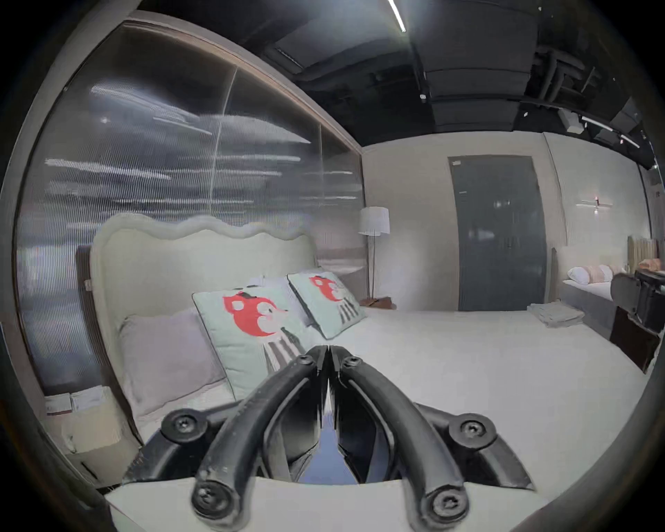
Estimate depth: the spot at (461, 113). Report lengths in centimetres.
around 174.7 centimetres
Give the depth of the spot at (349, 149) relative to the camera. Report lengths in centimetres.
around 268.9 centimetres
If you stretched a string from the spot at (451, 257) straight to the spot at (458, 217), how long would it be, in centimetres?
around 58.0 centimetres
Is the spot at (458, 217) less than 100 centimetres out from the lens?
no
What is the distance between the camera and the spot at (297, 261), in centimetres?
around 146.1 centimetres
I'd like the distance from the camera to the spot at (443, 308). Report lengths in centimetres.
around 253.1 centimetres
